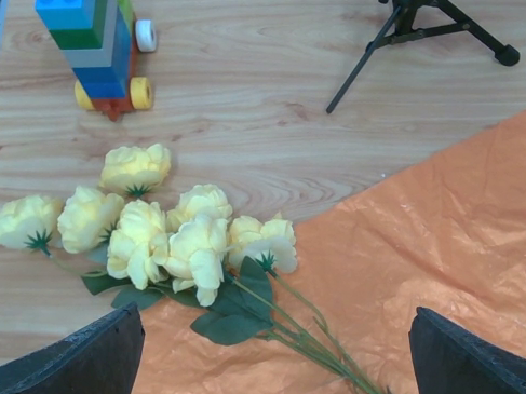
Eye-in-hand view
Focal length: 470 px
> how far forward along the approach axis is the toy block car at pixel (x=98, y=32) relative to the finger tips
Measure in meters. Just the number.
0.26
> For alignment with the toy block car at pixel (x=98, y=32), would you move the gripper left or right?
left
